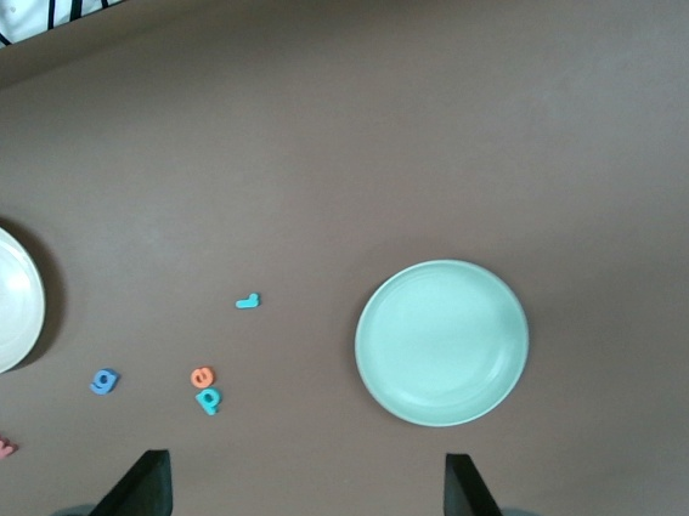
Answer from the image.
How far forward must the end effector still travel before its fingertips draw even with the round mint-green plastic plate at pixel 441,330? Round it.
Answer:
16 inches
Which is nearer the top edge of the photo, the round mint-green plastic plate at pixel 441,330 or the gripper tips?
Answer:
The round mint-green plastic plate at pixel 441,330
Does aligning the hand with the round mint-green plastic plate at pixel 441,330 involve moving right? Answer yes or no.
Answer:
Yes
